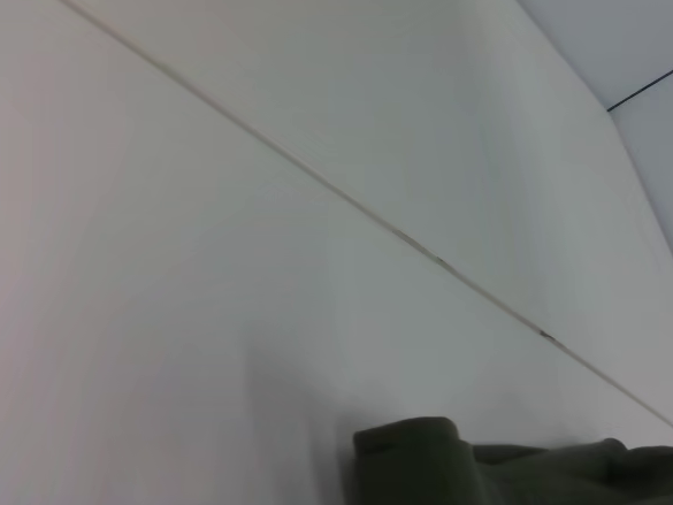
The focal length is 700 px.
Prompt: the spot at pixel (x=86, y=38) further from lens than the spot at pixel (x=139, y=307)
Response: yes

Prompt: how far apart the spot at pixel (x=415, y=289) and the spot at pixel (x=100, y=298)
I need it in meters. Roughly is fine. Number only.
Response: 0.18

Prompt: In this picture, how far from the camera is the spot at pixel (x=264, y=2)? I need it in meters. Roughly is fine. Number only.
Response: 0.36

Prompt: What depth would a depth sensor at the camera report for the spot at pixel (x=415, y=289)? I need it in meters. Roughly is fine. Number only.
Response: 0.34

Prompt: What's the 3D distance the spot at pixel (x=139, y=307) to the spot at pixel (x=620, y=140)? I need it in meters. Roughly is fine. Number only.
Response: 0.94

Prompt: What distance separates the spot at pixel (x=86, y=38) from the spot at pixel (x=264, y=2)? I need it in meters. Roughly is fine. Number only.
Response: 0.14

